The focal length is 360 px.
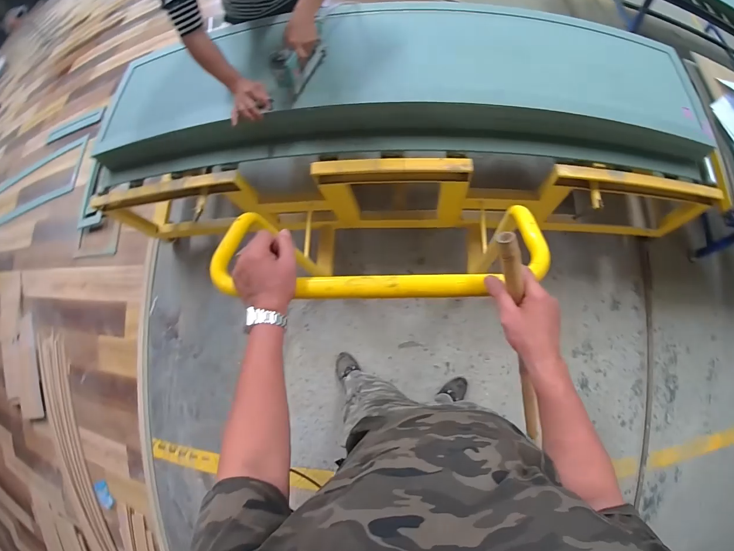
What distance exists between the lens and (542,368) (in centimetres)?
41.0

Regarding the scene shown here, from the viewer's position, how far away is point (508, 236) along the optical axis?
432 millimetres

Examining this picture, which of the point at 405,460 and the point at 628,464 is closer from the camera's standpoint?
the point at 405,460

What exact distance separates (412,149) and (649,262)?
1.271 metres

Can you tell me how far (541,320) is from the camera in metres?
0.429

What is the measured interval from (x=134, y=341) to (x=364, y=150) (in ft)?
4.911

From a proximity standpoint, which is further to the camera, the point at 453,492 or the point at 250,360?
the point at 250,360

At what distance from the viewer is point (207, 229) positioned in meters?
1.619

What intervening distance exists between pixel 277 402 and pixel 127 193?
1.067 meters

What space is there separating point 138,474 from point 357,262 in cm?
163.4

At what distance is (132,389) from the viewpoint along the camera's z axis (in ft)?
4.942

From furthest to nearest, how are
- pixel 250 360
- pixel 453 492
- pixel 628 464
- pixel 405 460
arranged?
pixel 628 464 → pixel 250 360 → pixel 405 460 → pixel 453 492

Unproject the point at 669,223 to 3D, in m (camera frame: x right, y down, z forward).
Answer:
(1.200, -0.223, 1.050)

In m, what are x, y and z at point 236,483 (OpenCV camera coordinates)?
(-0.144, 0.217, 0.318)

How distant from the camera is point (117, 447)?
1460 mm

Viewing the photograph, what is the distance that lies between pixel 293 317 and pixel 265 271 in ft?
3.362

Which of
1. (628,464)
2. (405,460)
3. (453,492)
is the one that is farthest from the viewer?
(628,464)

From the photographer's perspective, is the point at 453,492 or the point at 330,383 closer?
the point at 453,492

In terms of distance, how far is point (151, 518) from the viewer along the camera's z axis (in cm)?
134.6

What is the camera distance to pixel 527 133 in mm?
920

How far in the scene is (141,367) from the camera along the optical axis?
1.535 m

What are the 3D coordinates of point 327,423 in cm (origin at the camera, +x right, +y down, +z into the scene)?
(-17.4, 61.2, 140.6)

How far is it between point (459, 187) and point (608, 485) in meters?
0.887
